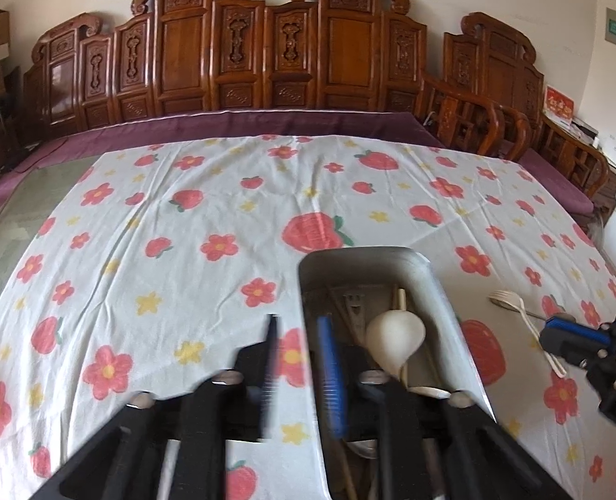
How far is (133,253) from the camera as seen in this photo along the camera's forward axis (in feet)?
0.982

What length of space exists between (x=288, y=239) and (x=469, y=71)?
1.329m

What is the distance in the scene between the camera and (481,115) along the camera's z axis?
700 mm

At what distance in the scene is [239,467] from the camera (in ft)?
0.517

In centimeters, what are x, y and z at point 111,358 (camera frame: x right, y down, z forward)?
(-18.1, 10.0, 20.4)

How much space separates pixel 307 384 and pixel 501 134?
0.817m

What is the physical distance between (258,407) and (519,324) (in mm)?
322

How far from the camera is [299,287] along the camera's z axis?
0.220m

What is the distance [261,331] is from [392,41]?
1.247m

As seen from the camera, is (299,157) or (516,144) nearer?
(299,157)

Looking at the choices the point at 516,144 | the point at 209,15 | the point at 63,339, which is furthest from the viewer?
the point at 209,15

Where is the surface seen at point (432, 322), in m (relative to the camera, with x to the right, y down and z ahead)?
(0.112, 0.064, 0.233)

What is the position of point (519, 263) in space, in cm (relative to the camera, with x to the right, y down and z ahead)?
(30.6, 1.9, 33.0)

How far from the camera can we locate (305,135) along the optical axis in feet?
2.743

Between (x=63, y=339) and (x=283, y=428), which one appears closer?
(x=283, y=428)

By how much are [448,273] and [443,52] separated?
1235mm

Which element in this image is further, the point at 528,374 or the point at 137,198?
the point at 137,198

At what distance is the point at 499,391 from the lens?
0.202m

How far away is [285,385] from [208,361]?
6.8cm

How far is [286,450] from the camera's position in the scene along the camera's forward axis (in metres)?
0.171

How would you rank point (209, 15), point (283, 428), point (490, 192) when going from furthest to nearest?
point (209, 15)
point (490, 192)
point (283, 428)

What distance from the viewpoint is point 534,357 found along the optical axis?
0.224 meters

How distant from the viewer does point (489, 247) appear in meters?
0.349
